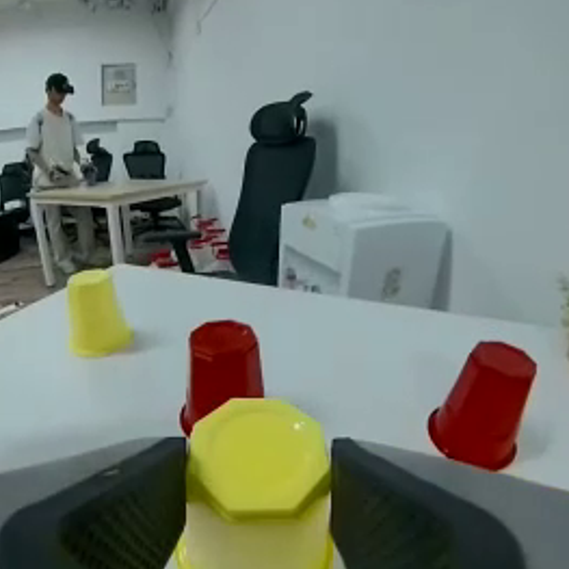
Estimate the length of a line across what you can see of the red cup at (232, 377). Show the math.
Physical span ≈ 4.9 cm
Edge pixels: (189, 377), (260, 377)
Apparent span = 260 - 189 = 71 px
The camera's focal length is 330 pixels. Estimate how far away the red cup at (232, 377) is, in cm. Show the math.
Distance = focal length · physical span / apparent span = 330 · 4.9 / 71 = 22.8 cm
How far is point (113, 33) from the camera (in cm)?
358.3
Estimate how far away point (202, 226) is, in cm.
212.6
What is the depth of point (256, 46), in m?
1.50
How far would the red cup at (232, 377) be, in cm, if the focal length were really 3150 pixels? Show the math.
Distance = focal length · physical span / apparent span = 3150 · 4.9 / 71 = 217.4 cm
